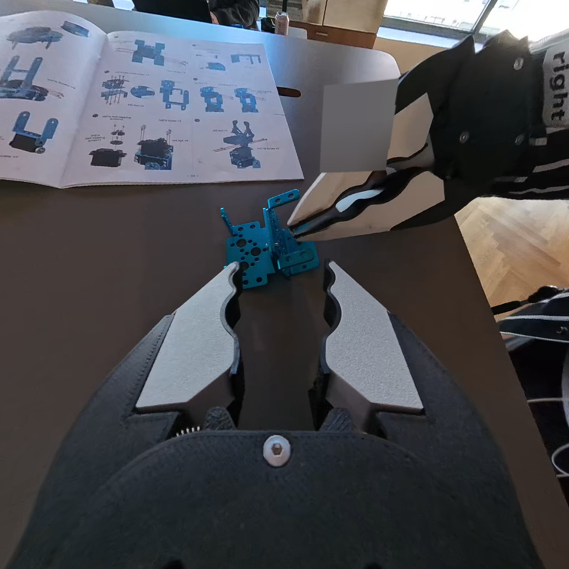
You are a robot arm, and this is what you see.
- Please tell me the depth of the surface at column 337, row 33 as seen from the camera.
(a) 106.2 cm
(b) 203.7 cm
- (b)
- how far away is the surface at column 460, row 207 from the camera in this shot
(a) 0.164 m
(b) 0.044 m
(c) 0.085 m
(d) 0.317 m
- (a)
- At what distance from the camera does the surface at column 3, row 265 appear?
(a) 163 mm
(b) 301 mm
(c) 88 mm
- (a)
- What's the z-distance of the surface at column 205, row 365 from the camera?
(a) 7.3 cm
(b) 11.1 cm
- (a)
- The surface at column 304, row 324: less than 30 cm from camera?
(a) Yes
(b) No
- (a)
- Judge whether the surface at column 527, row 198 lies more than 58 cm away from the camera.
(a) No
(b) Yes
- (a)
